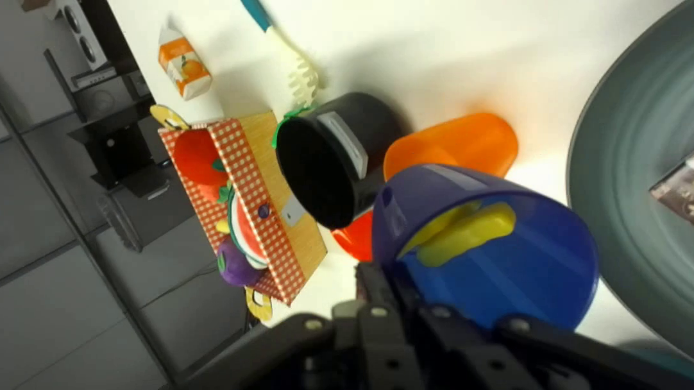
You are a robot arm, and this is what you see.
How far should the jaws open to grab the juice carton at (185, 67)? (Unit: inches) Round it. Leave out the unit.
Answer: 2
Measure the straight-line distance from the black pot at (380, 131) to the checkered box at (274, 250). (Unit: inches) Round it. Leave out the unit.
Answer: 10
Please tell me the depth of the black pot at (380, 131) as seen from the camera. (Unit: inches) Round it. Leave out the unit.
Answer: 16
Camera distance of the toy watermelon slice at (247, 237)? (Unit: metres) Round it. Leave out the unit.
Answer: 0.60
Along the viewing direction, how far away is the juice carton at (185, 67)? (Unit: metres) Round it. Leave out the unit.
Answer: 0.67
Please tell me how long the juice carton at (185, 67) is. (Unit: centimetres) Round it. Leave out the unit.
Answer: 11
